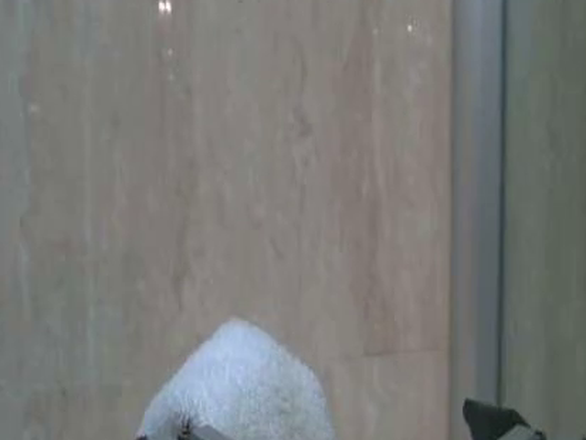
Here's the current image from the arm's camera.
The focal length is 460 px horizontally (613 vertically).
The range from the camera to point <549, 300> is 33.9 centimeters.
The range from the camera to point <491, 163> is 37.1 centimeters.
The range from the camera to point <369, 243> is 38.7 centimeters.
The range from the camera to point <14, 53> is 35.2 centimeters.
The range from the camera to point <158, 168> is 36.4 centimeters.
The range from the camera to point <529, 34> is 35.4 centimeters.
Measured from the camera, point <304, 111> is 38.3 centimeters away.
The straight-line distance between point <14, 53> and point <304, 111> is 21.1 centimeters.
